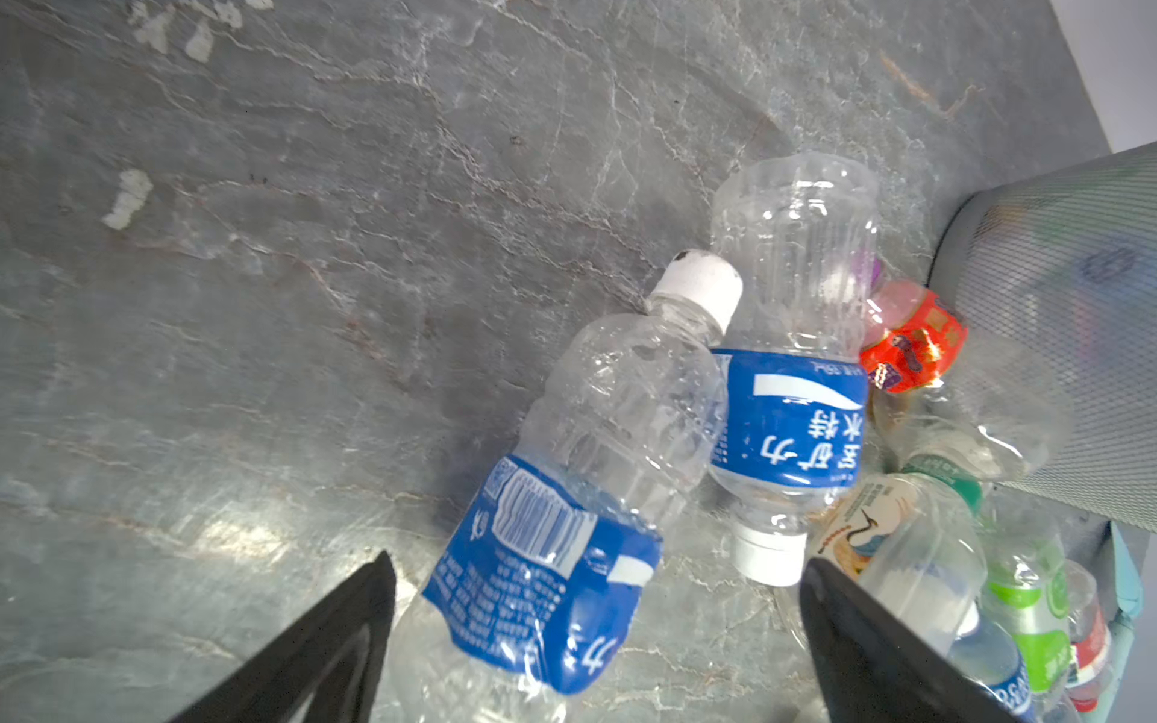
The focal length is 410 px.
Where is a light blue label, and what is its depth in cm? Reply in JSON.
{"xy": [540, 576], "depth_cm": 10.9}
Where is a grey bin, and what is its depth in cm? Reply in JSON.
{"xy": [1046, 257], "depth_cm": 23.5}
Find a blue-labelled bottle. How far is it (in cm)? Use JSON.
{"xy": [793, 209], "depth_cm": 15.6}
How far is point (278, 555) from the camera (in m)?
0.137
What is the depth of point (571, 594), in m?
0.110
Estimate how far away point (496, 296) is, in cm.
16.2
